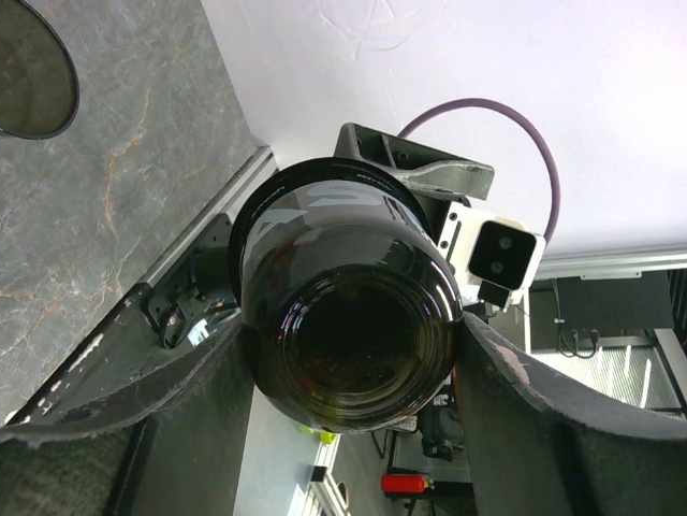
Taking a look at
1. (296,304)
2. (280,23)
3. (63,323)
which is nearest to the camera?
(296,304)

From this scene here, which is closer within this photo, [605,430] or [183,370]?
[605,430]

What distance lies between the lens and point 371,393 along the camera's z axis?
0.128 meters

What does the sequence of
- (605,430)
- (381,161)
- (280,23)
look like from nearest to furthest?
(605,430)
(381,161)
(280,23)

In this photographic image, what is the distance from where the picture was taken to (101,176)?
0.457 meters

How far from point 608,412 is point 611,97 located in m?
0.714

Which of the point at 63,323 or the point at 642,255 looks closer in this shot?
the point at 63,323

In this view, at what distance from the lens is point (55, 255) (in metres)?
0.403

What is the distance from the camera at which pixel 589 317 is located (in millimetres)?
933

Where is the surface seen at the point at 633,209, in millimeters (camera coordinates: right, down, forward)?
(471, -79, 731)

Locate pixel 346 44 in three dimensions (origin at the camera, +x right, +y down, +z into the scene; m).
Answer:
(0.004, -0.314, 0.683)

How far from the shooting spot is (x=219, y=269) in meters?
0.546

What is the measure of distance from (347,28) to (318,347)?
2.134ft

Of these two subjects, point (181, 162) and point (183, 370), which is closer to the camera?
point (183, 370)

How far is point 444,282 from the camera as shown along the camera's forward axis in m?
0.127

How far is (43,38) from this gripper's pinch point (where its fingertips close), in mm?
306

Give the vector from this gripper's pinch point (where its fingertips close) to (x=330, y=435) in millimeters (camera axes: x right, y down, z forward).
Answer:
(-28, 316, 725)

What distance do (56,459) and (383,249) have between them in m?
0.088

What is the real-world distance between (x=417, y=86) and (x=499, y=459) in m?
0.676

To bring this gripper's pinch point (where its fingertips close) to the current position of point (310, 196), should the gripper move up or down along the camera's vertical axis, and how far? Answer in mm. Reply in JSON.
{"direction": "up", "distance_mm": 40}

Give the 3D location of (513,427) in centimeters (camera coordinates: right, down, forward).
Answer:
(3.2, 3.2, 8.7)

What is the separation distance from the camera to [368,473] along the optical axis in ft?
12.344

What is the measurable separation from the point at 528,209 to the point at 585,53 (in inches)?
9.86

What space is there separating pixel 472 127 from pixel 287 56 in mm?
305

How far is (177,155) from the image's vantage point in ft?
1.866

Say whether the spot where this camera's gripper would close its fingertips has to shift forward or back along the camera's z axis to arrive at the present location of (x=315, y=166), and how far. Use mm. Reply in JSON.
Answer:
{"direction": "forward", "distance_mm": 30}

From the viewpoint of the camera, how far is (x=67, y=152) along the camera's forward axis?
424 mm
